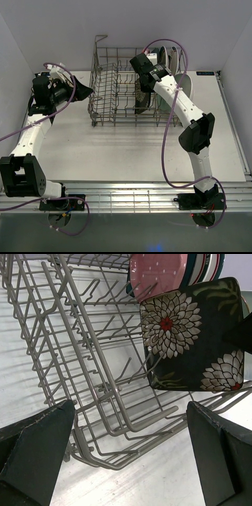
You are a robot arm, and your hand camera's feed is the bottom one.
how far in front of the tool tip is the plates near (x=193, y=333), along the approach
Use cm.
23.7
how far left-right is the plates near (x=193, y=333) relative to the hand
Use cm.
11.1 to the right
